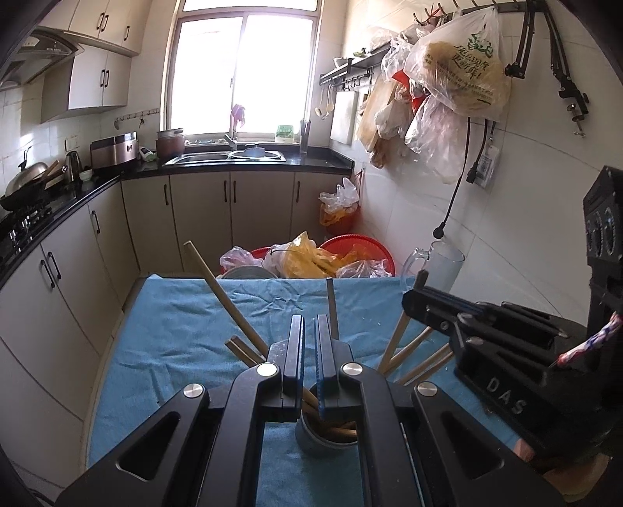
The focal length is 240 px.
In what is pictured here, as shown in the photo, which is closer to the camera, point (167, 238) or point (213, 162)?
point (213, 162)

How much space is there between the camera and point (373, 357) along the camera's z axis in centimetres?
37.5

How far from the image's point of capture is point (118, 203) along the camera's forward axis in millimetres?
1068

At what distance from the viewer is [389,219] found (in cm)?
98.2

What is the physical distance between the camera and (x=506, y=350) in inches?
2.62

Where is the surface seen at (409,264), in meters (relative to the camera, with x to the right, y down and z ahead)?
(0.201, 0.008, 0.456)

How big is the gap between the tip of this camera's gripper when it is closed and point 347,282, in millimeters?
428

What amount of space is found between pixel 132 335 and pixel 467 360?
1.523 ft

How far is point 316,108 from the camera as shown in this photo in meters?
1.484

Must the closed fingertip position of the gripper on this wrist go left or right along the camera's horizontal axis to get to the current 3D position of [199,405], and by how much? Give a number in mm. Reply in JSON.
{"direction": "left", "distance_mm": 33}

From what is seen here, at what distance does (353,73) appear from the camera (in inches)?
42.29

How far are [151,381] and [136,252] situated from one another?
146.0 cm

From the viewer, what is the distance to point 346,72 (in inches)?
39.27

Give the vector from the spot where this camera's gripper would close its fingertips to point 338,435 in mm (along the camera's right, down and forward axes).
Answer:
(29, 143, 64)

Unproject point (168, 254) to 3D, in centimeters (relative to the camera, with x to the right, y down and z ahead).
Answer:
(-95.2, -4.0, 141.0)

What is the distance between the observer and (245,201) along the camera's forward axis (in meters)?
1.328

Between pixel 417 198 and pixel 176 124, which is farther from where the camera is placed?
pixel 176 124

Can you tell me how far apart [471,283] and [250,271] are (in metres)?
0.725

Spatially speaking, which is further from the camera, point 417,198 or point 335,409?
point 417,198

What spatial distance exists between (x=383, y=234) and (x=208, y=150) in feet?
4.556

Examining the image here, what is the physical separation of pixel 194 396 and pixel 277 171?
132.8 cm

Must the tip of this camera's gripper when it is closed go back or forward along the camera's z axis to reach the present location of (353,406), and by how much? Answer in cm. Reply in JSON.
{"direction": "back", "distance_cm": 6.5}

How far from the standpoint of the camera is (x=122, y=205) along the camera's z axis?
1.119 meters

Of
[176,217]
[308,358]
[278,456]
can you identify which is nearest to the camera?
[278,456]

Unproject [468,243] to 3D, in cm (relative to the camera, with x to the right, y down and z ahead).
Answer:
(44.3, -4.7, 56.3)

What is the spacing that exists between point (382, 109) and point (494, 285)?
0.726 m

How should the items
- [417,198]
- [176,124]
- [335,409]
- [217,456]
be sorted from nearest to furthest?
[217,456]
[335,409]
[417,198]
[176,124]
